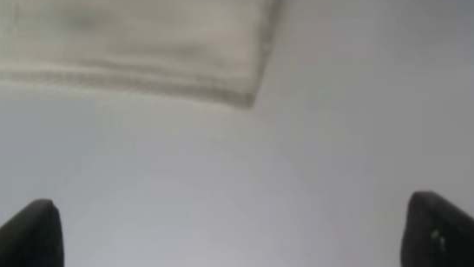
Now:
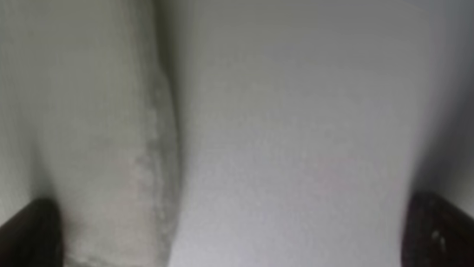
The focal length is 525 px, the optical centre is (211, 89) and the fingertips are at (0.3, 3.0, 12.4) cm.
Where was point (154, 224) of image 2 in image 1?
[259, 40]
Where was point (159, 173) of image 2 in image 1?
out of view
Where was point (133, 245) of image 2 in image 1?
[242, 59]
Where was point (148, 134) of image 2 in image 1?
out of view
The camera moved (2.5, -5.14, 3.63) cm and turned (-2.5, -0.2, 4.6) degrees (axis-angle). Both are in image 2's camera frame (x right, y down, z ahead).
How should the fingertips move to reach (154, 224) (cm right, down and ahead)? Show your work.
In image 1: (259, 40)
Lens distortion: small
Without the rotation = (259, 40) rotated by (2.5, 0.2, -4.6) degrees = (256, 13)
Parallax in y = 13 - 224 = -211 px
Pixels from centre = 13 - 89 = -76 px
Depth = (focal length * move down - pixels from centre * move ahead) / parallax = (525 * (-5.14) - (-76) * 3.63) / (-211) = (-2698.5 - (-275.88)) / (-211) = -2422.62 / (-211) = 11.5 cm
Right of the camera = (x - centre x) * depth / focal length = (154 - 211) * 11.5 / 525 = -1.2 cm
Down from the camera = (y - centre y) * depth / focal length = (224 - 89) * 11.5 / 525 = 3.0 cm
From the fingertips = (right, down, depth) - fingertips = (-1.2, 3.0, 11.5) - (0.3, 3.0, 12.4) = (-1.5, 0.0, -0.9) cm
Between the fingers? yes
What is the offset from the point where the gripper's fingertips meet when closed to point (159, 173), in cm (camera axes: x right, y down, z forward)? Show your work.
In image 1: out of view, so can't triangulate
Estimated depth: about 11.0 cm
Right of the camera = (x - centre x) * depth / focal length = (159 - 211) * 11.0 / 525 = -1.1 cm
Down from the camera = (y - centre y) * depth / focal length = (173 - 89) * 11.0 / 525 = 1.8 cm
From the fingertips = (right, down, depth) - fingertips = (-1.1, 1.8, 11.0) - (0.3, 3.0, 12.4) = (-1.4, -1.2, -1.4) cm
Between the fingers? maybe
